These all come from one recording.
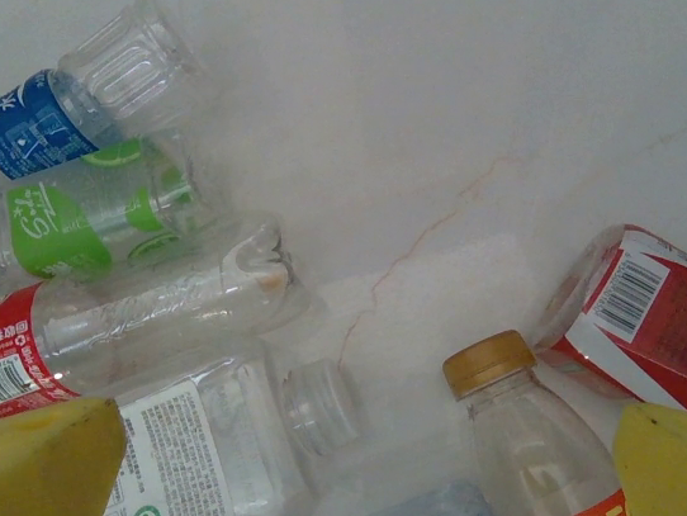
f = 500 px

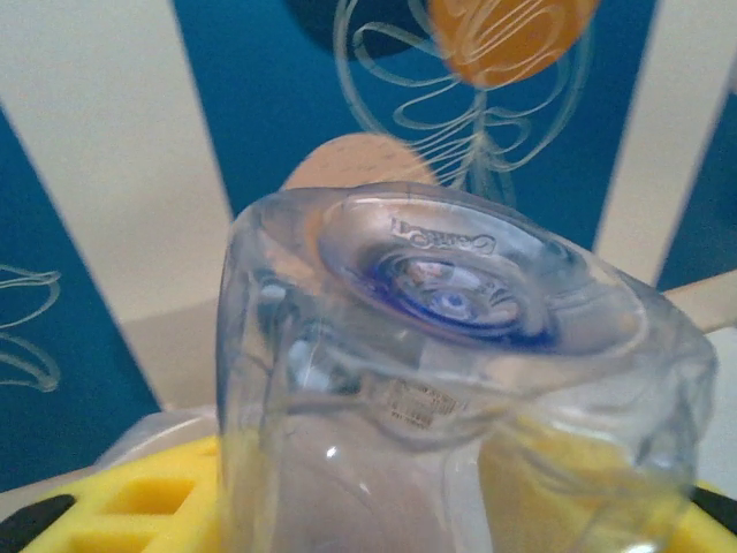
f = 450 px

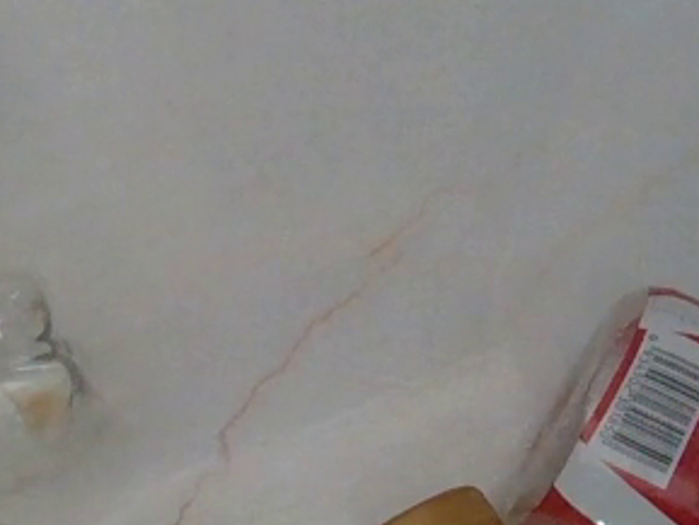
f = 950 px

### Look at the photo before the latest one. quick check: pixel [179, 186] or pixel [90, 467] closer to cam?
pixel [179, 186]

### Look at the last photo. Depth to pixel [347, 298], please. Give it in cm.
roughly 29.9 cm

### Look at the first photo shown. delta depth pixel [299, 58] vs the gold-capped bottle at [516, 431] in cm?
roughly 10.9 cm

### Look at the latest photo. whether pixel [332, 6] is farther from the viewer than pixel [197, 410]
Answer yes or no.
yes

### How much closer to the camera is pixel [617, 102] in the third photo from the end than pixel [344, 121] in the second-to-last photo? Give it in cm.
9.7 cm

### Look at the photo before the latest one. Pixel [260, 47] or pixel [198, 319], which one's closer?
pixel [260, 47]

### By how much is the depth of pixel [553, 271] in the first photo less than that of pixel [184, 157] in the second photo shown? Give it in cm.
9.2 cm

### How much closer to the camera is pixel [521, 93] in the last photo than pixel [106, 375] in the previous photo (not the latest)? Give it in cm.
11.1 cm

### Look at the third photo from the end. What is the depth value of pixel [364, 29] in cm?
roughly 31.8 cm

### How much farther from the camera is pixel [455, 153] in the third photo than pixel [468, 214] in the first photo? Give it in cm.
4.3 cm

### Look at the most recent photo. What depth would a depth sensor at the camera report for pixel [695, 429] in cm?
roughly 21.7 cm

